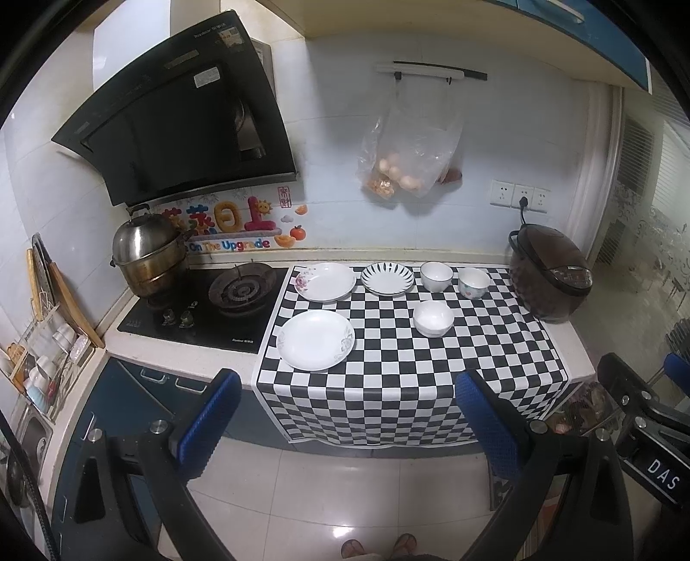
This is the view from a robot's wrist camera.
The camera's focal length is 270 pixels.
Camera-to-spot at pixel x=552, y=385 range in mm? Answer in JSON.
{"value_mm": 544}

Determine the distance from the spot at pixel x=346, y=273 to the spot at pixel x=552, y=385. (Unit: mm) Answer in JSON.
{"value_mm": 789}

Depth-wise, the spot at pixel x=171, y=276 or the spot at pixel x=198, y=247: which comes first? Answer in JSON.
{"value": "spot at pixel x=171, y=276"}

